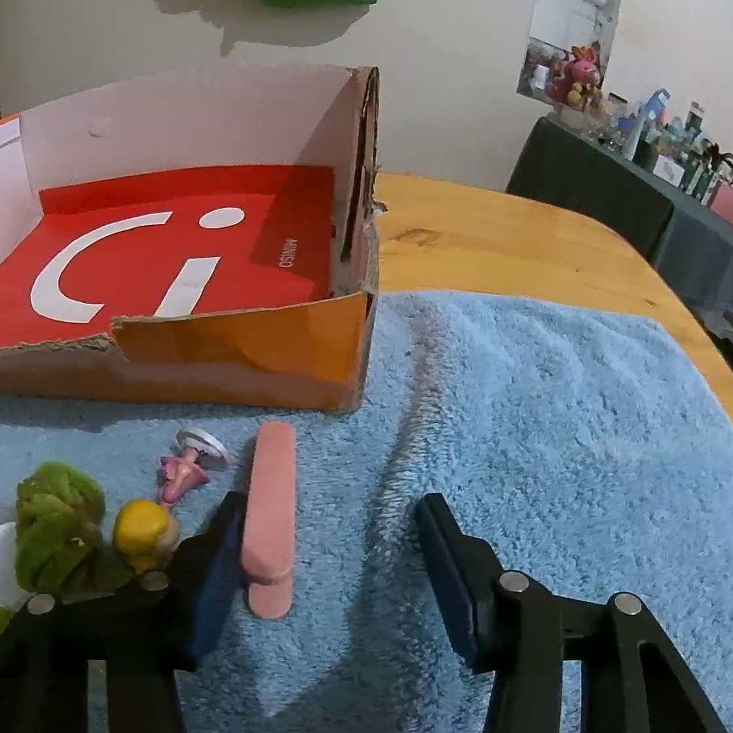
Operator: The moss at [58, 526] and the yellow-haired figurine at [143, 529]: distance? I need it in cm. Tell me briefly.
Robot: ~2.5 cm
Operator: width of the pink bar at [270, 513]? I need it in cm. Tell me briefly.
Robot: Approximately 1.4 cm.
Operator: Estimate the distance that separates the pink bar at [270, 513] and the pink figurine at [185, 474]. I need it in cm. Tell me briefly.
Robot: Somewhere around 3.0 cm.
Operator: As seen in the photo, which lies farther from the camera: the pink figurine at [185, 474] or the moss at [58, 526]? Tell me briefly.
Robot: Farther: the pink figurine
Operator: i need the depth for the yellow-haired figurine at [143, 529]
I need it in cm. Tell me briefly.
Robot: 10.2 cm from the camera.
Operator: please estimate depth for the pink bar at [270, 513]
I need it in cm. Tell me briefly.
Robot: I'd estimate 10.9 cm.
